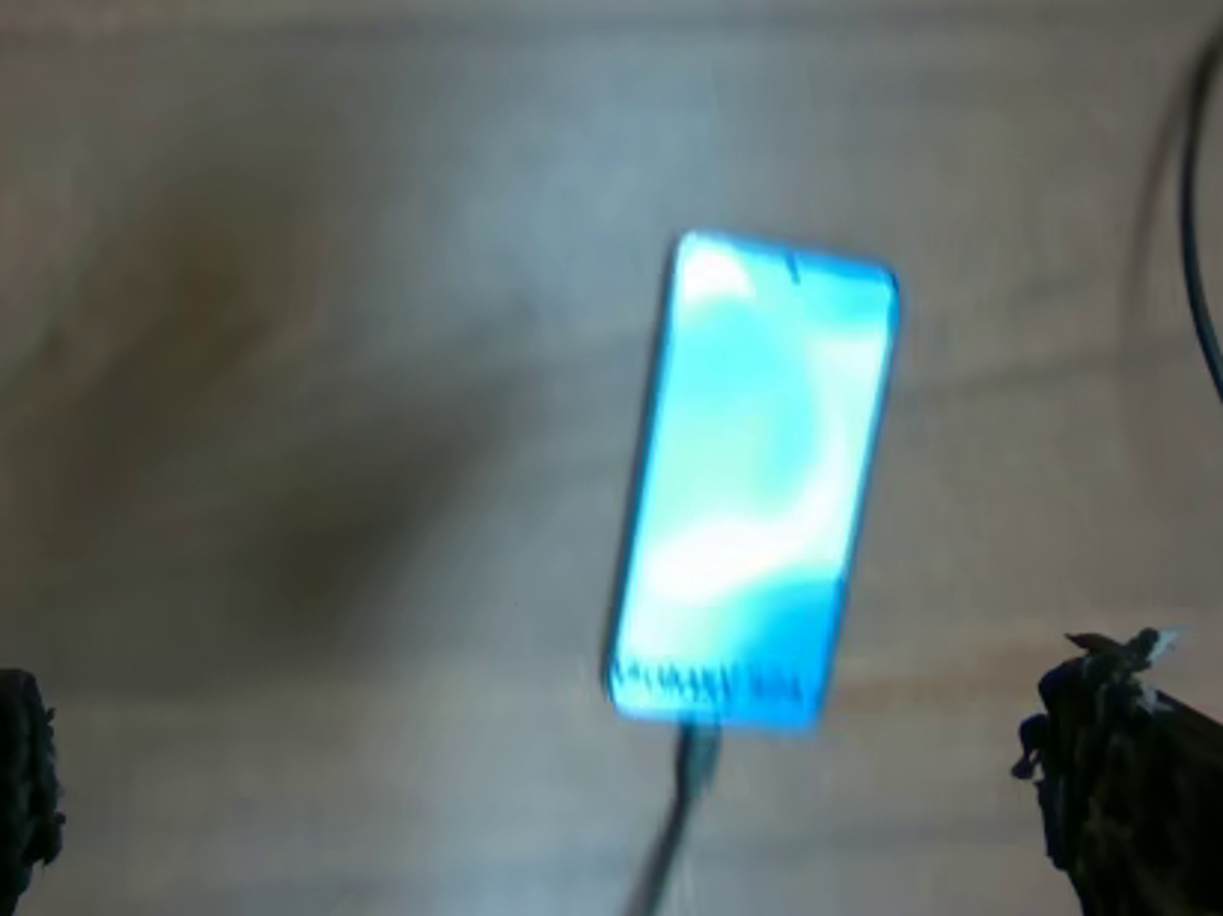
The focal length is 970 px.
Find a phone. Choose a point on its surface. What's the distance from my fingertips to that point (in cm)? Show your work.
Where the fingertips would meet: at (510, 725), depth: about 9.5 cm
Phone: at (778, 310), depth: about 30.8 cm
Forward = object depth - fingertip depth = 30.8 - 9.5 = 21.3 cm
Right of the fingertips: about 8.3 cm
Down from the fingertips: about -5.7 cm
Straight-line distance = sqrt(forward^2 + right^2 + down^2) = sqrt(21.3^2 + 8.3^2 + (-5.7)^2) = 23.6 cm
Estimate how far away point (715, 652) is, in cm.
32.2
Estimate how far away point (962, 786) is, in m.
0.347
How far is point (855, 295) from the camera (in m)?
0.310
